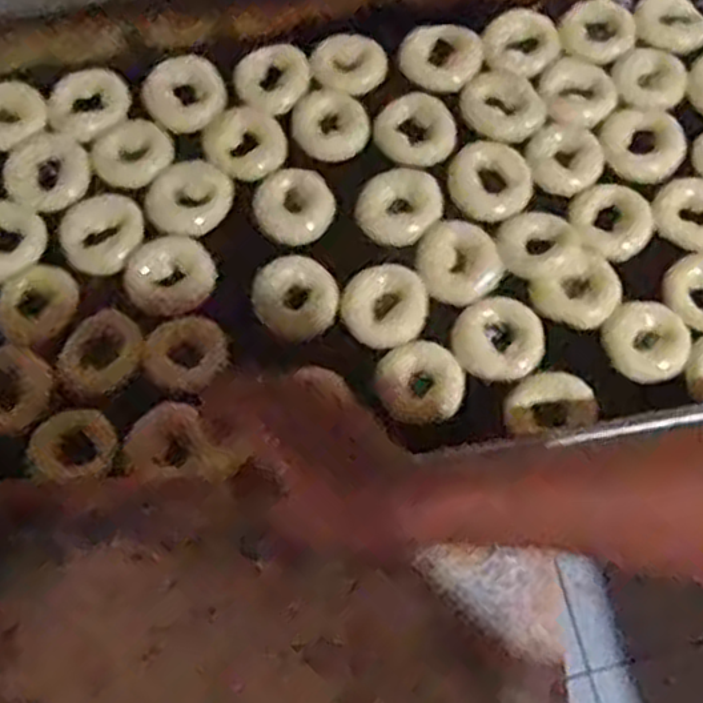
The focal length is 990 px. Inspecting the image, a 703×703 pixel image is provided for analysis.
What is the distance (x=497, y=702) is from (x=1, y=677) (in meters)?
0.312

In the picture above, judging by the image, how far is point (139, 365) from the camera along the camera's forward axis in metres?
0.828

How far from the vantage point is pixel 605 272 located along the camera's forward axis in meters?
0.856

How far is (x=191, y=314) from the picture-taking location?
843 mm

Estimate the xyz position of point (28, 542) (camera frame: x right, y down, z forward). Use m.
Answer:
(-0.222, 0.131, 0.697)

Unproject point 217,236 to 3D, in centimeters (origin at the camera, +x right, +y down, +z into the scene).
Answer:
(-11.8, -10.2, 87.3)

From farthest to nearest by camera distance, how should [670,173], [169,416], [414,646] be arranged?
[670,173]
[169,416]
[414,646]

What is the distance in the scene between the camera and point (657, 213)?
869mm

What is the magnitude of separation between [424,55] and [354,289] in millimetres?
260

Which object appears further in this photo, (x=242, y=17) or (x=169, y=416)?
(x=242, y=17)

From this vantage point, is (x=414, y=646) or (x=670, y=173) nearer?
(x=414, y=646)

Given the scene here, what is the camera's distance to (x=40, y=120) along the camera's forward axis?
930 mm

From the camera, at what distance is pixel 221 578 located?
0.673 meters

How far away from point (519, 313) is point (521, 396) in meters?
0.073

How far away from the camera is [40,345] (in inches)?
33.55

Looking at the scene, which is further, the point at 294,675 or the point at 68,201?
the point at 68,201

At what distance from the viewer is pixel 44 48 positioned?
3.118ft

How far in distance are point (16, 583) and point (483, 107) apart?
0.571 m

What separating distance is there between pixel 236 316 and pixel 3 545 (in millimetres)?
271

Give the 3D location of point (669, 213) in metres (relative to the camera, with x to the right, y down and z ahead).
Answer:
(0.284, -0.123, 0.864)

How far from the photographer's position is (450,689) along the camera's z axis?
62.4 centimetres

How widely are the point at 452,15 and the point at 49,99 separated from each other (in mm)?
395

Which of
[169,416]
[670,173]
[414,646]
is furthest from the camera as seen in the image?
[670,173]
